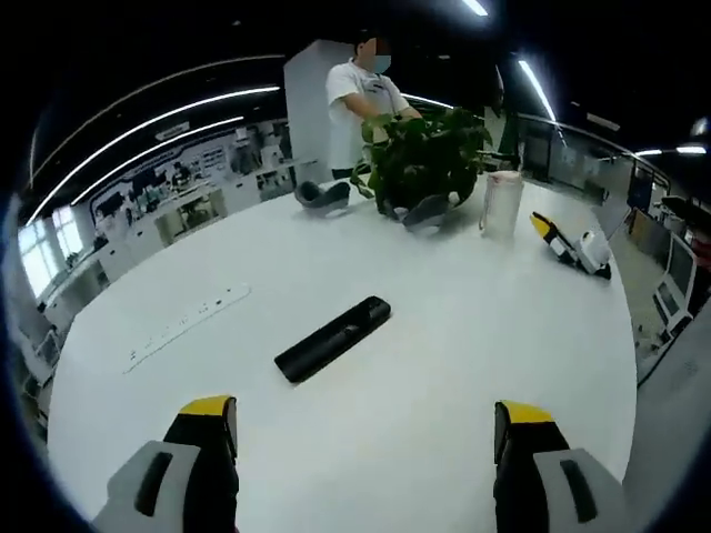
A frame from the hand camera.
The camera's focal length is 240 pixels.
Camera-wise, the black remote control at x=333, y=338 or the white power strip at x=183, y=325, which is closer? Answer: The black remote control.
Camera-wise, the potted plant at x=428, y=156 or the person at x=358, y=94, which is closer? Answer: The potted plant.
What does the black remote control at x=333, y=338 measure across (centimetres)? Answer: Around 3.9 centimetres.
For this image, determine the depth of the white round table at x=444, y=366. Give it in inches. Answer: Around 8.8 inches.
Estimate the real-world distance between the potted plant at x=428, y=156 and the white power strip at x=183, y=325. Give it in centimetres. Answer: Around 58.6 centimetres.
